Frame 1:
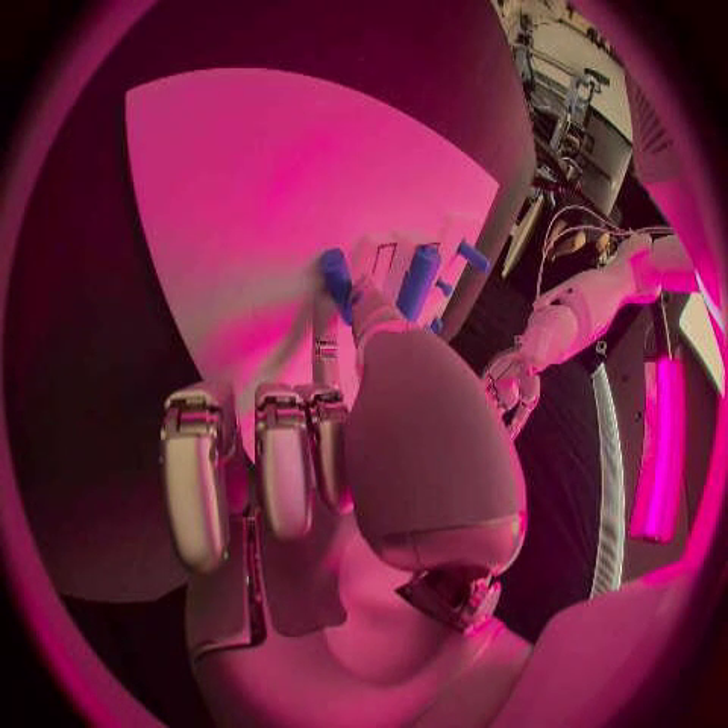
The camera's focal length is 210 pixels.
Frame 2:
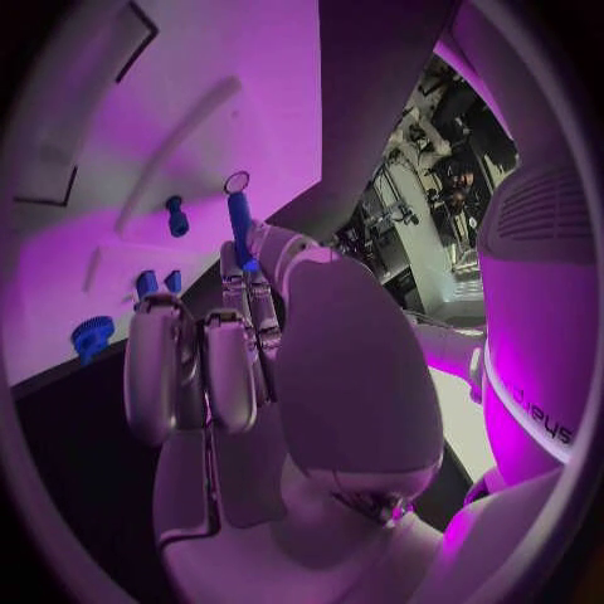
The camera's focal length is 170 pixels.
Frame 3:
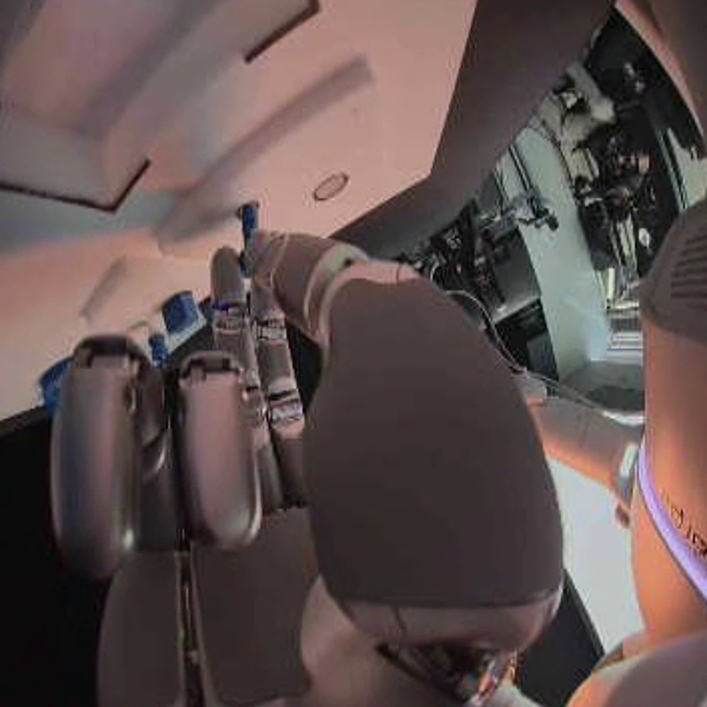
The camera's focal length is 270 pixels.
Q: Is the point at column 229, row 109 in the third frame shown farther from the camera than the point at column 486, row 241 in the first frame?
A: No.
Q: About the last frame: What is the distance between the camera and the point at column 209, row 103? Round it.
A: 2 inches.
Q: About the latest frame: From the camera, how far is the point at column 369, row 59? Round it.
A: 3 inches.
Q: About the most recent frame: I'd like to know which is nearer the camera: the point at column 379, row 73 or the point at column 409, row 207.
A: The point at column 379, row 73.
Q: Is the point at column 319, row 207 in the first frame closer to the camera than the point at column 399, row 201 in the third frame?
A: Yes.
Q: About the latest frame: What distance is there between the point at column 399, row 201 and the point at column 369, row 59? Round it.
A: 8 inches.
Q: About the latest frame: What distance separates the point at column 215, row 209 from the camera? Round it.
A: 4 inches.
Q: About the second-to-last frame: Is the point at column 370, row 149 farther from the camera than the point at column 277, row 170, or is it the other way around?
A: The point at column 370, row 149.
